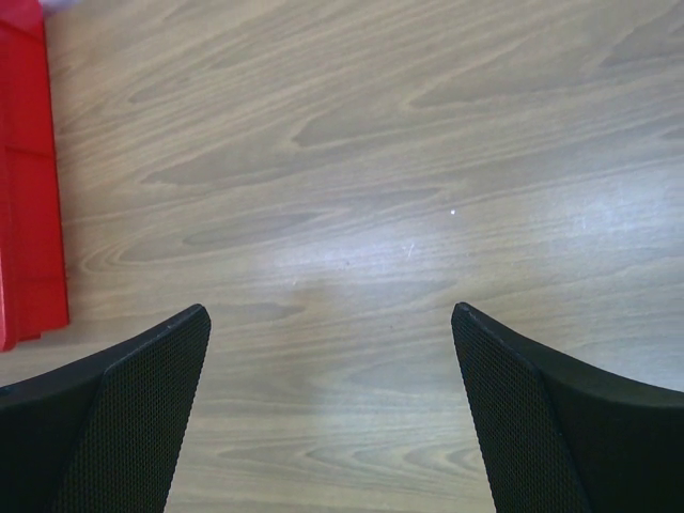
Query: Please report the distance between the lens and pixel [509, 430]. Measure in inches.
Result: 3.9
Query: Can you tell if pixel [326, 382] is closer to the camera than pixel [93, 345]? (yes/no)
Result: yes
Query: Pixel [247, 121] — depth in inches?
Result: 15.6
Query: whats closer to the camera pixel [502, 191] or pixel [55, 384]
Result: pixel [55, 384]
